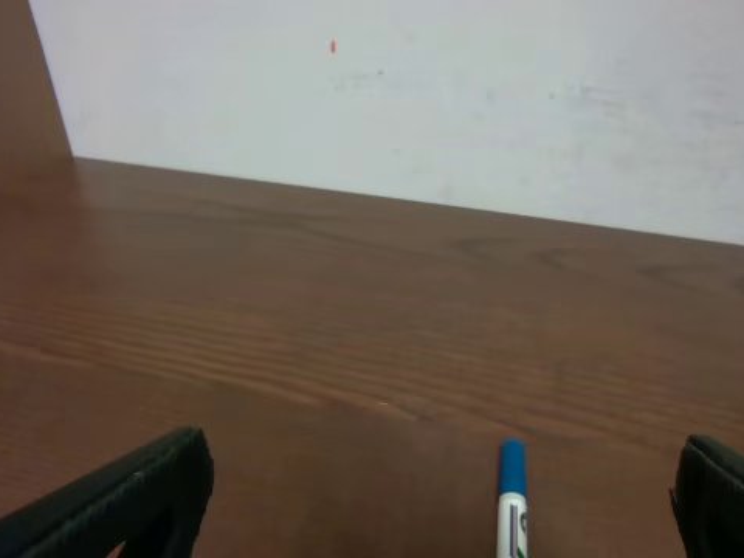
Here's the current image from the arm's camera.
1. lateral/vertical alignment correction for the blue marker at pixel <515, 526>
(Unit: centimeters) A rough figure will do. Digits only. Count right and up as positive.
[4, -15]
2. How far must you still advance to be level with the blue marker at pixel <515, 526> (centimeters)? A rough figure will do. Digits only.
10
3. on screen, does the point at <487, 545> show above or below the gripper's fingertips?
below
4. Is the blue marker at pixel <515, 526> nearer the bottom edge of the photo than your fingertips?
yes
